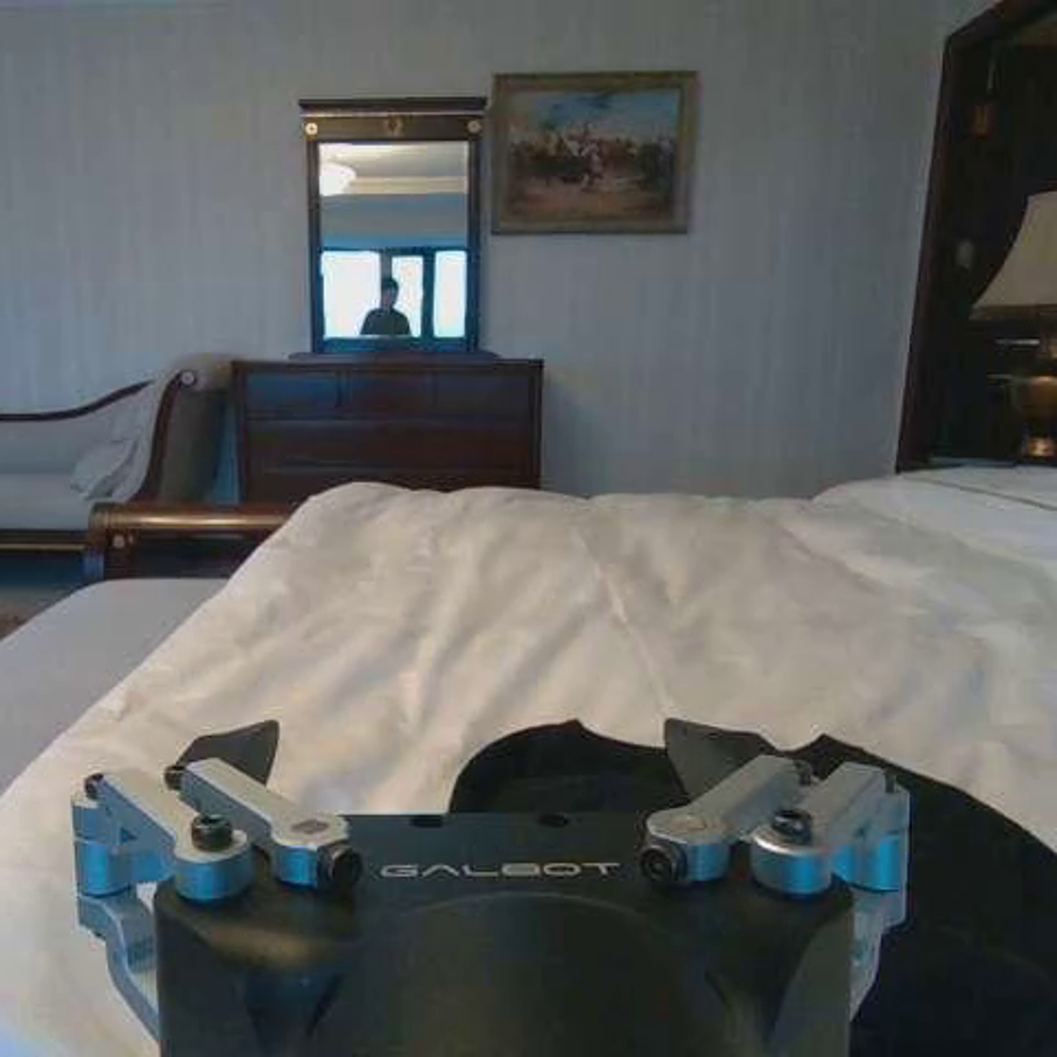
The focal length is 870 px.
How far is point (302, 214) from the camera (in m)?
3.566
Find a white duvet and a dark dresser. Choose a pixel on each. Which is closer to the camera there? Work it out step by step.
White duvet: pixel (934, 617), depth ≈ 94.6 cm
Dark dresser: pixel (450, 423), depth ≈ 323.9 cm
Depths: 94.6 < 323.9
Closer: white duvet
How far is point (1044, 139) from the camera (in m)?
3.121
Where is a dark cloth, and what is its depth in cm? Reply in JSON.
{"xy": [386, 320], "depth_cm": 361.8}
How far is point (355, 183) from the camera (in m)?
3.497
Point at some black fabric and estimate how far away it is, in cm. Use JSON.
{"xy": [1003, 963], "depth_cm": 36.5}
